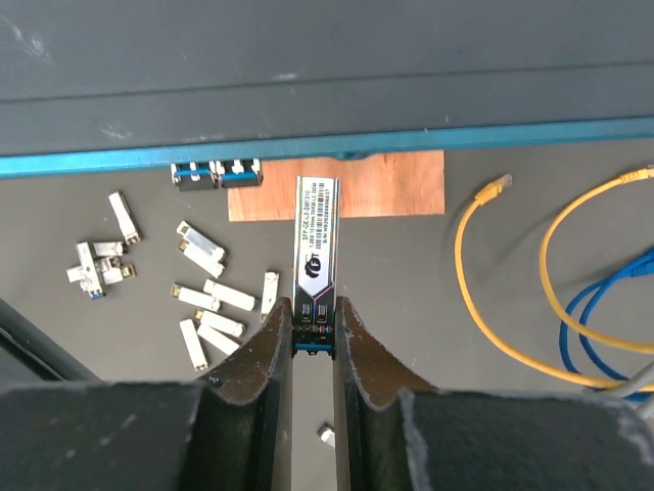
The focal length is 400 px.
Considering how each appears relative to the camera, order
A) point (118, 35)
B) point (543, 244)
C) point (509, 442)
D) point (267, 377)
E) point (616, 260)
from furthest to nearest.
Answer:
point (616, 260), point (543, 244), point (118, 35), point (267, 377), point (509, 442)

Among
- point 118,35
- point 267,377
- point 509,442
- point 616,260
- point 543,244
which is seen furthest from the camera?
point 616,260

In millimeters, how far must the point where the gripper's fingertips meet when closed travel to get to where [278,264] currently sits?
280

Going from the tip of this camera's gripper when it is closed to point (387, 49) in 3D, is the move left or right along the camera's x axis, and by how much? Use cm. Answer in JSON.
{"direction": "right", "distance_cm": 2.1}

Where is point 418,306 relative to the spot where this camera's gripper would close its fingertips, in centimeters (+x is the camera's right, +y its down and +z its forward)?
(10.1, 4.1, 28.0)

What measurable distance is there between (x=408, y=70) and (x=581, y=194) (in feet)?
1.26

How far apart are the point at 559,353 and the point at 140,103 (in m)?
0.47

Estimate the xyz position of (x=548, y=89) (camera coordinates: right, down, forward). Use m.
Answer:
(0.067, -0.048, 0.120)

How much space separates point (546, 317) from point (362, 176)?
9.84 inches

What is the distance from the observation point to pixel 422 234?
42.1cm

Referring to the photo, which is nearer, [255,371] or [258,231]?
[255,371]

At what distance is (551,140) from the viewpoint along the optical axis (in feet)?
0.40

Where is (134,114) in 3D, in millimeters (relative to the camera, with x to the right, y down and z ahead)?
(-57, -40, 117)

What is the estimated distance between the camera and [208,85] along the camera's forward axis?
116 mm

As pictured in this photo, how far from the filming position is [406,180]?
40.8cm

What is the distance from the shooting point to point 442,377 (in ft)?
1.43

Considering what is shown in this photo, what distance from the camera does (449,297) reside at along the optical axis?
427 millimetres

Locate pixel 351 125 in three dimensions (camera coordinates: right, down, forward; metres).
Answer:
(0.007, -0.037, 0.119)

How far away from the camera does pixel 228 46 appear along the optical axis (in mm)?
115

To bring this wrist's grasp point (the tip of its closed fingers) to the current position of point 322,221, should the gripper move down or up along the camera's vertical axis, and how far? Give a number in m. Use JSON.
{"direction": "up", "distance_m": 0.029}

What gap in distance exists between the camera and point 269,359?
0.09 m

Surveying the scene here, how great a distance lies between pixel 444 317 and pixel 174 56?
0.38 m

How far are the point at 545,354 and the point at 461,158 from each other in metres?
0.23

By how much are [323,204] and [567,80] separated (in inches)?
3.25

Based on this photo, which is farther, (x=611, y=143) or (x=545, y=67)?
(x=611, y=143)

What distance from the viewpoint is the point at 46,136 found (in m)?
0.12

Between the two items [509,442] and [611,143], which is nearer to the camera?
[509,442]
